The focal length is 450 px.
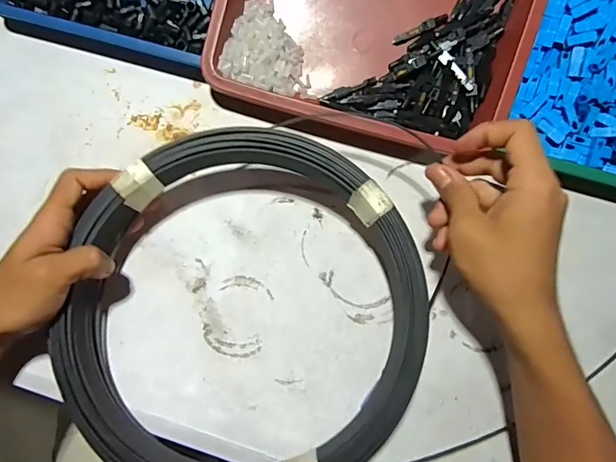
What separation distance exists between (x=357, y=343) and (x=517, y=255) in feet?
0.463

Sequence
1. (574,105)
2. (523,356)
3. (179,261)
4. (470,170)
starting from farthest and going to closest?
1. (574,105)
2. (179,261)
3. (470,170)
4. (523,356)

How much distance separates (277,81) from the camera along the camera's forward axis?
42.2cm

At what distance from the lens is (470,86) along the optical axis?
1.321 feet

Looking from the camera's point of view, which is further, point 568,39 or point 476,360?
point 568,39

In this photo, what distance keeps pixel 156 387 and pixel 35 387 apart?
0.315ft

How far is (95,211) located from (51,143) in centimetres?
13.5

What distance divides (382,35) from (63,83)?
12.21 inches

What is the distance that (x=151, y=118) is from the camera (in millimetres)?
415

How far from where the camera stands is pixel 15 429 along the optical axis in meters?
0.866

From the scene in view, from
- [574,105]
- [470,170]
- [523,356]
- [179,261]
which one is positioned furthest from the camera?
[574,105]

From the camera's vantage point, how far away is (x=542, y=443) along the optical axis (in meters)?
0.291

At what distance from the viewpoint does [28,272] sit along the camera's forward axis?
0.273 m

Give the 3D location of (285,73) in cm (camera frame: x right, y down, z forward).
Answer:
(-2.2, -15.0, 42.7)

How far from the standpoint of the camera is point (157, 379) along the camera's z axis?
1.102ft

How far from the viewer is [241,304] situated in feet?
1.193

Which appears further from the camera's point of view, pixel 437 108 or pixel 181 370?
pixel 437 108

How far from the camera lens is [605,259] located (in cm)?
41.6

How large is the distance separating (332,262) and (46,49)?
35.5cm

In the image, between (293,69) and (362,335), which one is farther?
(293,69)

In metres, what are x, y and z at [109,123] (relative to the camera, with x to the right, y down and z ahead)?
(-0.187, -0.101, 0.409)

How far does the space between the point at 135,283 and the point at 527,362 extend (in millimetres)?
291

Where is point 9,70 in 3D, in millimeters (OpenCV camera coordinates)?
(-291, -156, 418)
